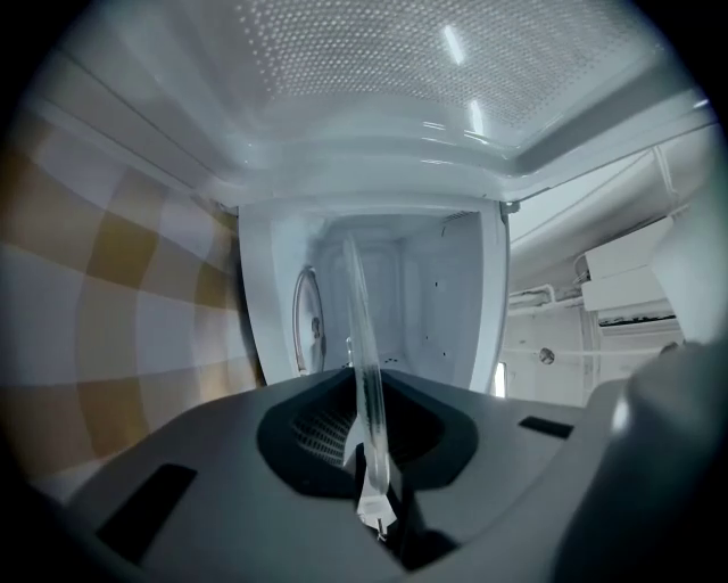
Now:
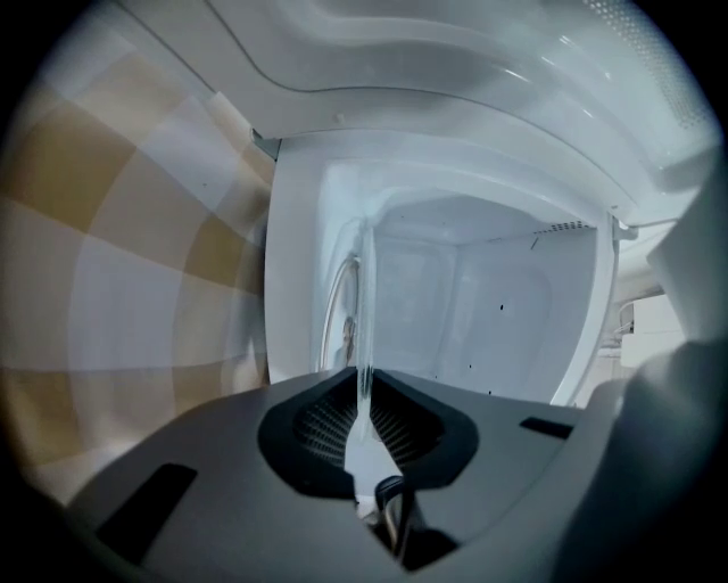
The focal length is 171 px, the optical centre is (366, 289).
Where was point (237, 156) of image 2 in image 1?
moved
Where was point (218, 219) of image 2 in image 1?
moved
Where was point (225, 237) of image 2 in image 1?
moved
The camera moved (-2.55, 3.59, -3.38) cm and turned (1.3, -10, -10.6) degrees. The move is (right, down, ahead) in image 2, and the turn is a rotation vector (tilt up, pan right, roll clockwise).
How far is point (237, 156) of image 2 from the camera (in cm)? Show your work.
Same point in image 1: it moved, so can't triangulate
Depth ~ 6.0 cm
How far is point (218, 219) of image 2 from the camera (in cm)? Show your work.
Same point in image 1: it moved, so can't triangulate
Depth ~ 6.2 cm
